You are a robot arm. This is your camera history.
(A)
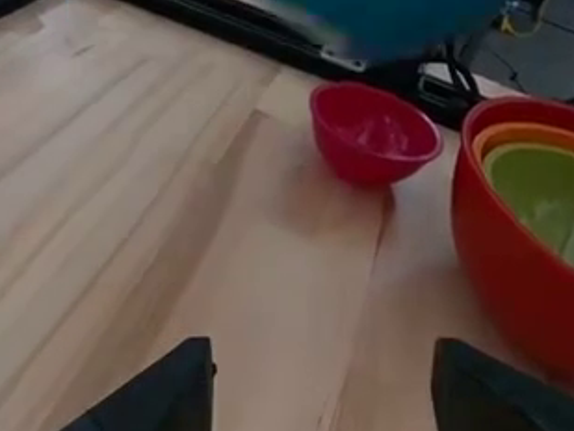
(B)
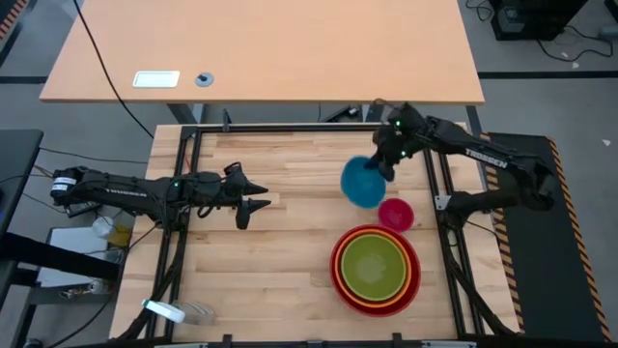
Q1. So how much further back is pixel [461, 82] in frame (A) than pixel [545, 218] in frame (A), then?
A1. By about 209 mm.

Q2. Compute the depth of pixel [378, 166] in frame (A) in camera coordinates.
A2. Close to 486 mm.

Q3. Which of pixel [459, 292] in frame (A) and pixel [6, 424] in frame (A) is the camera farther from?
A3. Looks like pixel [459, 292] in frame (A).

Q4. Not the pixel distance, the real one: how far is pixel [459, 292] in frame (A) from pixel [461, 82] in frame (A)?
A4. Straight line: 313 mm.

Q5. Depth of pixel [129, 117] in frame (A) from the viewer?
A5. The camera is 500 mm from pixel [129, 117] in frame (A).

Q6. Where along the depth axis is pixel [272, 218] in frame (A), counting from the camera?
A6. Roughly 452 mm.

